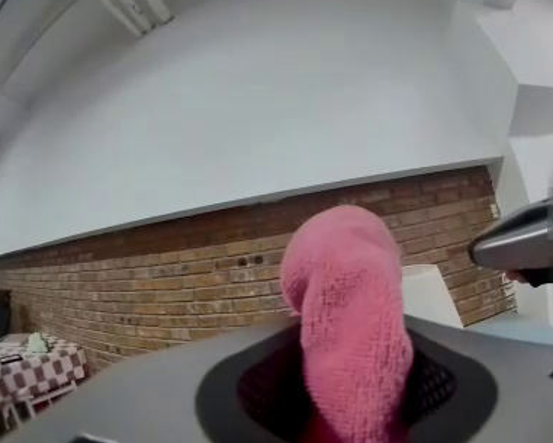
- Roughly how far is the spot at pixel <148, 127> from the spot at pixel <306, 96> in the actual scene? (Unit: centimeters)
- About 75cm, straight-line.
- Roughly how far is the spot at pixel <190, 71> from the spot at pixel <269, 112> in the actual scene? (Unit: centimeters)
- About 53cm, straight-line.
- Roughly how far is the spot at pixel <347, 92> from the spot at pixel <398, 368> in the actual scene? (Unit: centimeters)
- About 89cm, straight-line.
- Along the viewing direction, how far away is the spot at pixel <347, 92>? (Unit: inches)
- Looks like 29in.
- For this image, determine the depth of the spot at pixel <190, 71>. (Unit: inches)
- Its depth is about 37in.
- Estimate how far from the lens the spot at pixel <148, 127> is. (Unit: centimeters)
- It's roughly 96cm from the lens.
